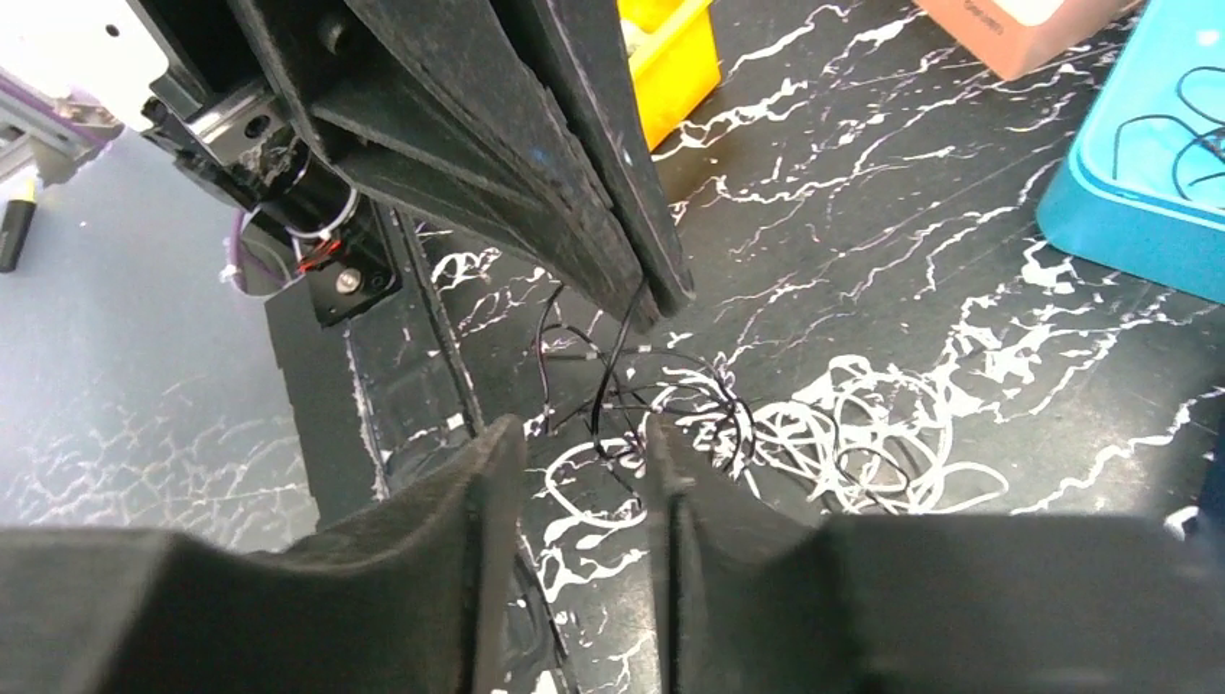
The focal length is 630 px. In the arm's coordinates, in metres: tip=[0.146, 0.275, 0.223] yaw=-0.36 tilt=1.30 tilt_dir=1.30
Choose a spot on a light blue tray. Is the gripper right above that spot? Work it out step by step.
Light blue tray: at (1115, 217)
Spot straight below the gripper: (710, 535)
Offset right in the picture ~ 0.205 m
Offset up in the picture ~ 0.126 m
Picture right, in the arm's axes = (cos(yaw), sin(yaw)) = (cos(-0.36), sin(-0.36)) = (0.936, -0.352)
Picture up, in the arm's axes = (-sin(yaw), cos(yaw)) = (0.352, 0.936)
Move = offset right * picture right + offset up * picture up = 0.205 * (0.936, -0.352) + 0.126 * (0.352, 0.936) = (0.236, 0.046) m
Target = tip + move = (0.146, 0.275) + (0.236, 0.046) = (0.382, 0.321) m
Distance to move = sqrt(0.236**2 + 0.046**2) = 0.240 m
Lined up (within 0.02 m)? 0.240 >= 0.02, so no
